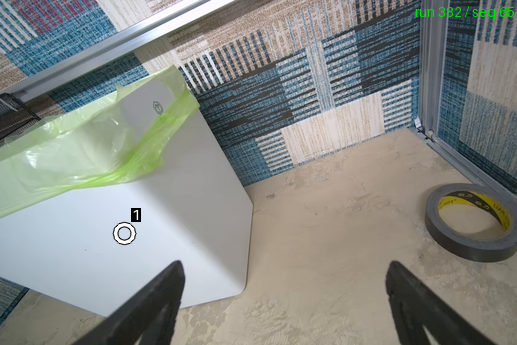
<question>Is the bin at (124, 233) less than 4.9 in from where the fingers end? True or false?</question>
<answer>false</answer>
